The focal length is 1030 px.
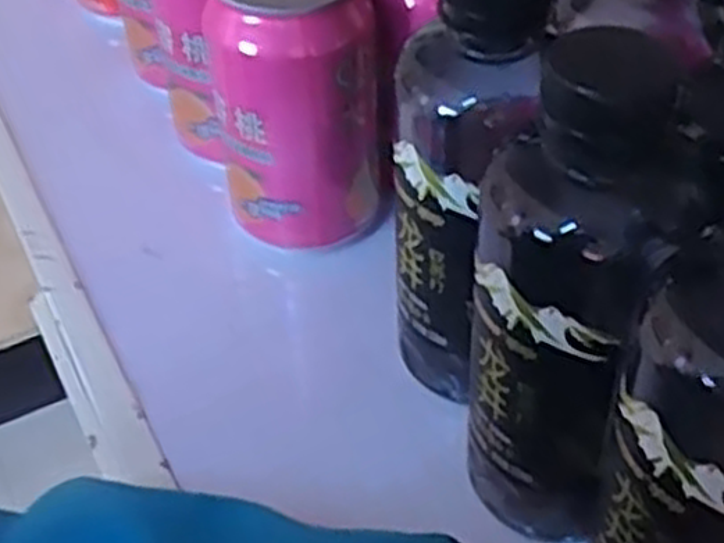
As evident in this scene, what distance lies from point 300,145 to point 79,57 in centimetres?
33.2

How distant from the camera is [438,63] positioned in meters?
0.299

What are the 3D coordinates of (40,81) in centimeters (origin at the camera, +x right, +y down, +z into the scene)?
(-21.7, -12.9, 70.8)

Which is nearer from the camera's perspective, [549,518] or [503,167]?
[503,167]

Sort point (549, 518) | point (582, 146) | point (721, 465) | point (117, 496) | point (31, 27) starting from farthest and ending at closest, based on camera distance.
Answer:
point (31, 27), point (549, 518), point (117, 496), point (582, 146), point (721, 465)

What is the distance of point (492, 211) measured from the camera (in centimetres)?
27.0

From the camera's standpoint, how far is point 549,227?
0.259 m

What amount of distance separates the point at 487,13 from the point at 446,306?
102 mm

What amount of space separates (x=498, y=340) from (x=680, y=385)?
0.061m

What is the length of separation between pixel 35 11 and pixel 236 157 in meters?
0.332

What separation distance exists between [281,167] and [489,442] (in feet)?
0.486

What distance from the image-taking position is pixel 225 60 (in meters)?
0.379

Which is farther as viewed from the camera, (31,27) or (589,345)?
(31,27)

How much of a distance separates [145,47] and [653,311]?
327 mm

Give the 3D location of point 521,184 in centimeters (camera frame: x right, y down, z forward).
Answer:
(4.1, -2.2, 26.1)

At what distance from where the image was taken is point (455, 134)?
0.301 metres

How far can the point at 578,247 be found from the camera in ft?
0.839

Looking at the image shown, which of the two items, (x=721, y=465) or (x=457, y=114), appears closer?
(x=721, y=465)

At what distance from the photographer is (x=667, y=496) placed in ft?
0.783

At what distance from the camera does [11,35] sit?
0.694m

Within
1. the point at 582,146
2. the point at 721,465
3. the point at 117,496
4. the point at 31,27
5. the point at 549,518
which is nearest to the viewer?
the point at 721,465

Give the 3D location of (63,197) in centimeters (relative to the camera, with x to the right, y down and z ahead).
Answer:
(-21.2, -5.3, 74.4)

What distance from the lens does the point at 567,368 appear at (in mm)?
270
